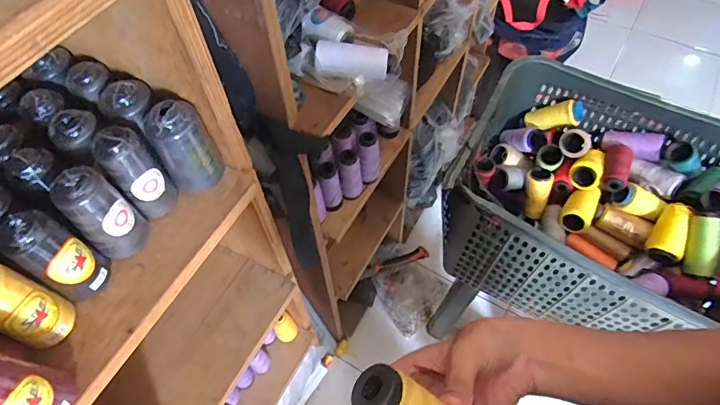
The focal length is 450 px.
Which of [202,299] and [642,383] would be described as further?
[202,299]

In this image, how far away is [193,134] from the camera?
18.38 inches

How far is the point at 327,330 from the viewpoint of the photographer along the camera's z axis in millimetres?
1258

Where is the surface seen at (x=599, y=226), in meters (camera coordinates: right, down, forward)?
(0.464, 0.046, 0.884)

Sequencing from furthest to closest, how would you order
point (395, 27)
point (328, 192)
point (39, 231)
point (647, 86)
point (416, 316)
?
point (647, 86) > point (416, 316) > point (328, 192) > point (395, 27) > point (39, 231)

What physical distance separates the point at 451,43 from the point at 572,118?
1.073 feet

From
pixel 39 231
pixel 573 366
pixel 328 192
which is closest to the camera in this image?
pixel 573 366

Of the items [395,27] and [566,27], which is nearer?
[395,27]

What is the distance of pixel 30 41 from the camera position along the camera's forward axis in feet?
0.83

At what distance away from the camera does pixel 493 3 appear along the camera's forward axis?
4.038 ft

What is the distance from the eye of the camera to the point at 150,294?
462mm

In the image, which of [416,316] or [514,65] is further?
[416,316]

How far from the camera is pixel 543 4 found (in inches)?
53.70

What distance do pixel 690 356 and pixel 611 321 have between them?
18.19 inches

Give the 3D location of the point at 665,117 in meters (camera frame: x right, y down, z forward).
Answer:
(0.580, -0.162, 0.869)

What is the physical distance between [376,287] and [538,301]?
62.9 centimetres

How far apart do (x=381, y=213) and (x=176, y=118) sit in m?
0.83

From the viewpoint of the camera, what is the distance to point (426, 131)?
1.20 metres

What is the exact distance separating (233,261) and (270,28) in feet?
1.55

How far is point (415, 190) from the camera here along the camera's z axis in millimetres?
1262

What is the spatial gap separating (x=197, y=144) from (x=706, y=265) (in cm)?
84.1

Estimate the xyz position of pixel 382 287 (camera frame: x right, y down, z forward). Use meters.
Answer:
(0.071, 0.266, 1.426)

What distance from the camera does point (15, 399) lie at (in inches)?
13.52
